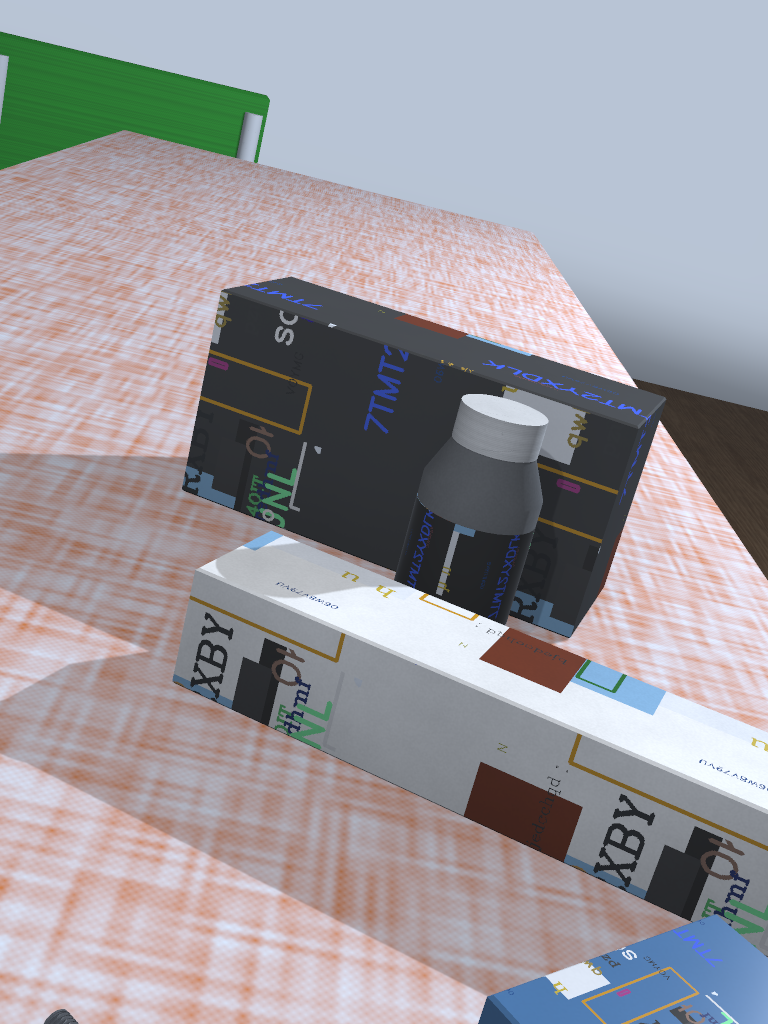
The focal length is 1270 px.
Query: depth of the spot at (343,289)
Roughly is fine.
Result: 102 centimetres
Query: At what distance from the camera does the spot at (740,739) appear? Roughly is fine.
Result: 35 centimetres
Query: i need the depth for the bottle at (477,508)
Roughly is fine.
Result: 41 centimetres
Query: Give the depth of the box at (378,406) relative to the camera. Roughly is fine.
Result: 49 centimetres
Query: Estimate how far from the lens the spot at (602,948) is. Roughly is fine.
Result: 32 centimetres
